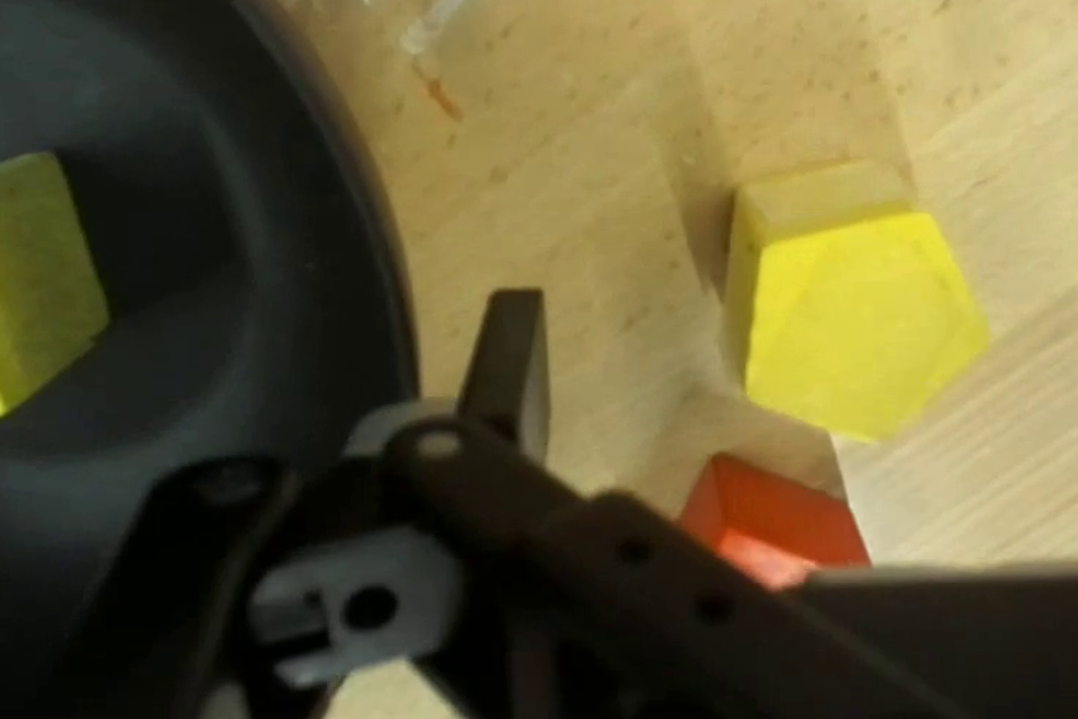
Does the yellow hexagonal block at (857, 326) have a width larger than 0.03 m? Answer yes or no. Yes.
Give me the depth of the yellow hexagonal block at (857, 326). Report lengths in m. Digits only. 0.189
